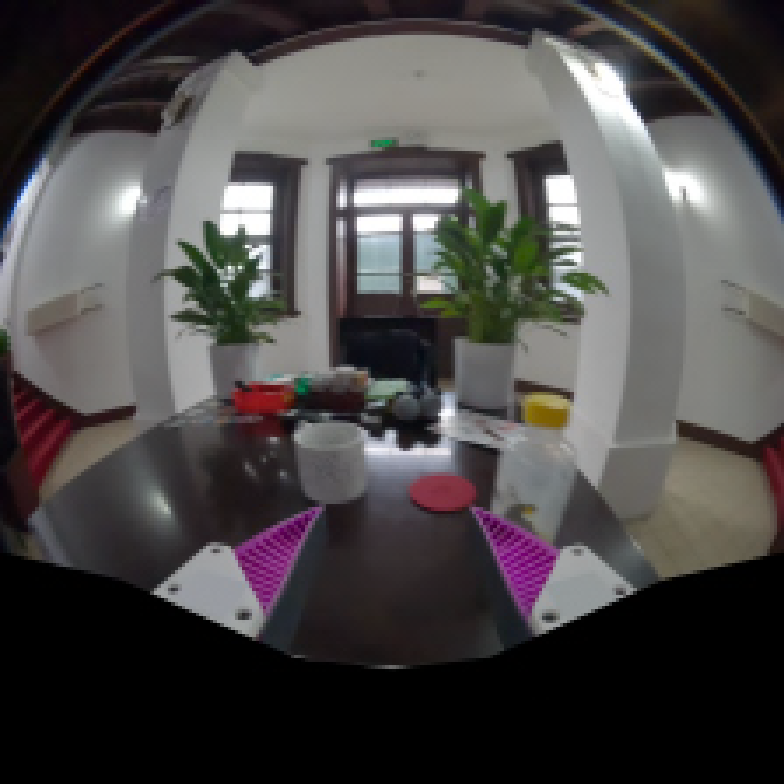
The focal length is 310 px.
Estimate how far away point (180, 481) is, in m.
0.374
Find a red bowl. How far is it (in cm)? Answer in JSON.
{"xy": [264, 400], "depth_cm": 66.2}
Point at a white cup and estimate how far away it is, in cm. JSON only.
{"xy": [330, 460], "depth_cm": 34.4}
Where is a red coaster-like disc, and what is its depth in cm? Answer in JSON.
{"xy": [442, 495], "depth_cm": 37.9}
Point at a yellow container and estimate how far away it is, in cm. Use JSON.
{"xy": [547, 411], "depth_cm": 20.5}
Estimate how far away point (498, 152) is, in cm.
258.4
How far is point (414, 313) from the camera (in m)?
3.617
